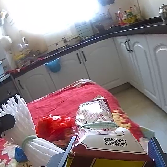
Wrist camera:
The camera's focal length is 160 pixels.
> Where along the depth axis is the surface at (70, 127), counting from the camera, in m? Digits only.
0.382
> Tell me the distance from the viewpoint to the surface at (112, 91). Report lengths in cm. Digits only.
192.7
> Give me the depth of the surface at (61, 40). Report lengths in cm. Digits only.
227.2
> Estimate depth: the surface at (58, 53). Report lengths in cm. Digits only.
177.3
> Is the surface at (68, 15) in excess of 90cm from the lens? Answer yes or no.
yes
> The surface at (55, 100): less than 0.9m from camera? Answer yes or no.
yes
